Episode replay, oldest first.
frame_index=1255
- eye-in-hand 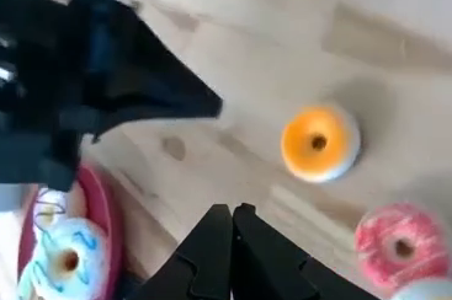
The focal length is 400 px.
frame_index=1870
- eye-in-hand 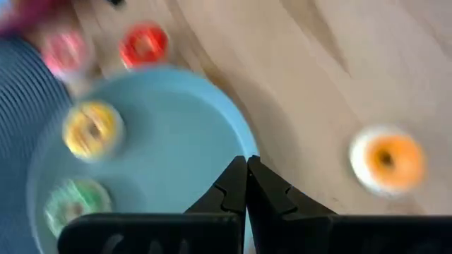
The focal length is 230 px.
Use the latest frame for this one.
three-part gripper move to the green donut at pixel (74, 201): left by 0.14 m, down by 0.06 m and forward by 0.06 m
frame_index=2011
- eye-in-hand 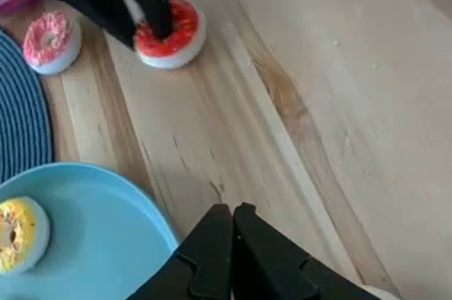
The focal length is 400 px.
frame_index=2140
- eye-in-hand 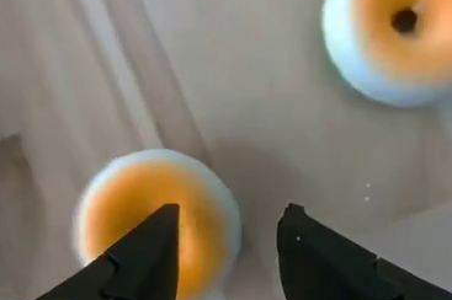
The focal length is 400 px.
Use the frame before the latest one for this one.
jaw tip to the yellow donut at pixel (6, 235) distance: 0.19 m
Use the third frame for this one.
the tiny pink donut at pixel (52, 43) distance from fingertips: 0.24 m
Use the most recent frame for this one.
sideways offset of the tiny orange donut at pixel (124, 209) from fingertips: left by 0.03 m
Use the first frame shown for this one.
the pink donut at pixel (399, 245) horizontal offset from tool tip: right by 0.09 m
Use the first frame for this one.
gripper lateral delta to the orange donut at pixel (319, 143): right by 0.07 m
